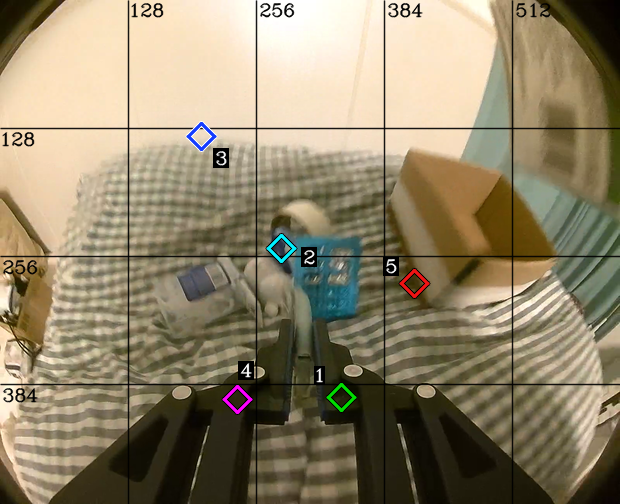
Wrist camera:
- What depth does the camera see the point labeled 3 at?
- around 0.352 m
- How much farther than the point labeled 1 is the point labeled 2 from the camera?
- around 0.213 m
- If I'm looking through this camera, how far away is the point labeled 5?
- around 0.271 m
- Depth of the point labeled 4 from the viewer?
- around 0.062 m
